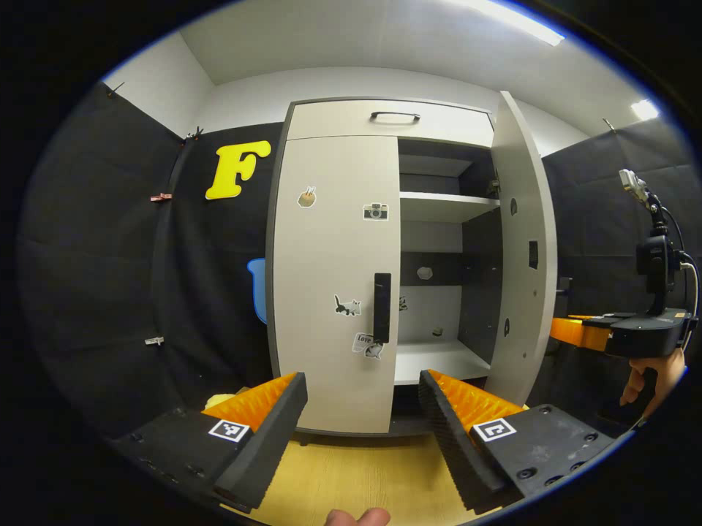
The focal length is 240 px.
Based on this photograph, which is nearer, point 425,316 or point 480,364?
point 480,364

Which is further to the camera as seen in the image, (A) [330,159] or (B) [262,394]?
(A) [330,159]

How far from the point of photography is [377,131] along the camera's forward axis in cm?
46.7

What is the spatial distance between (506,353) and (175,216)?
1.310 metres

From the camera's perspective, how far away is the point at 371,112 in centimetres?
47.0

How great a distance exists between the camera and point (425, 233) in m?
0.754

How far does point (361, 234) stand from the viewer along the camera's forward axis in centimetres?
46.1

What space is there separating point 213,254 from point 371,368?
0.821m

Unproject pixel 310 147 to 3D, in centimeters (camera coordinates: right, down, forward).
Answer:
(-9.7, -30.5, 47.6)

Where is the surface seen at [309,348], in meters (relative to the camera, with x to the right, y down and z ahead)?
(-0.090, 0.207, 0.466)

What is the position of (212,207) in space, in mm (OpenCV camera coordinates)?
(-615, -278, 881)

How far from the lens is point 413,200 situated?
1.628 feet

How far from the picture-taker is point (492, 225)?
20.64 inches

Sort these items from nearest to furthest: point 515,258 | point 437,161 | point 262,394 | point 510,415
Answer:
point 510,415 → point 262,394 → point 515,258 → point 437,161

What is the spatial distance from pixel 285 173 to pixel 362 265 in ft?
0.953

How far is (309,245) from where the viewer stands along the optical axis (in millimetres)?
468

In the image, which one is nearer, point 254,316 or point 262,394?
point 262,394

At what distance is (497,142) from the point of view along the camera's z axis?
38.9 centimetres

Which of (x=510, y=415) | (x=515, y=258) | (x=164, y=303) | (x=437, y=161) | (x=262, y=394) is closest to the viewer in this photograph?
(x=510, y=415)

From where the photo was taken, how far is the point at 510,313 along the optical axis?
0.386 meters

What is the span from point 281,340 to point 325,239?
263mm

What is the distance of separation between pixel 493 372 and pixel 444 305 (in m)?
0.353

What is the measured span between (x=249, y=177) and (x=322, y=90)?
69.4cm
